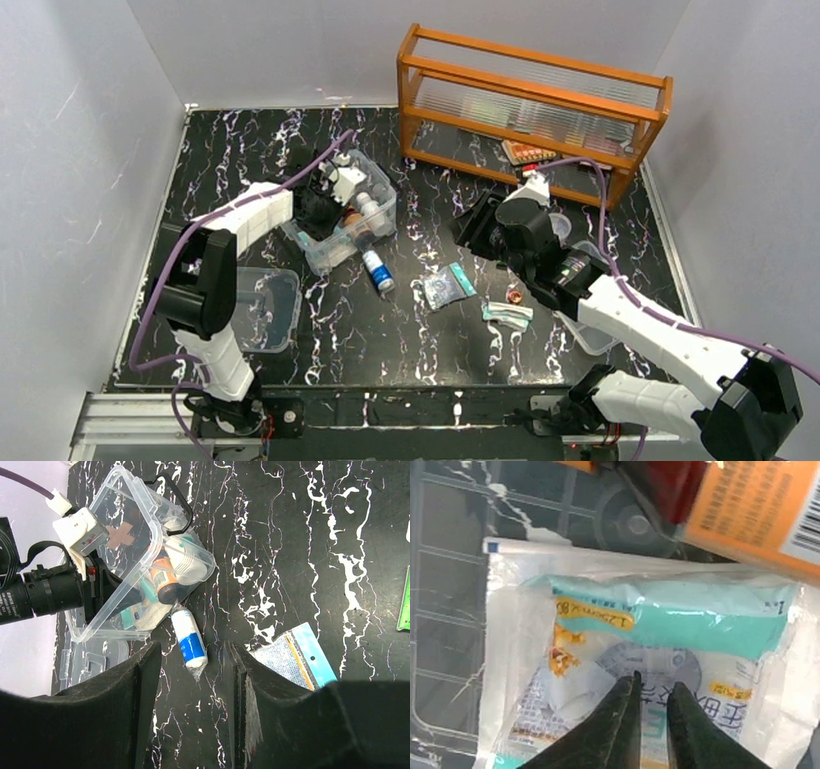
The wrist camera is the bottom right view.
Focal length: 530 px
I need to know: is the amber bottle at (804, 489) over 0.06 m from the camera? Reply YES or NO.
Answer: YES
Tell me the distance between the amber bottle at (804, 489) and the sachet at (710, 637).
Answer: 0.045 m
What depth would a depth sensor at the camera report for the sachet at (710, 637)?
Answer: 0.134 m
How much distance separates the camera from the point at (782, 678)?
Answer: 0.164 m
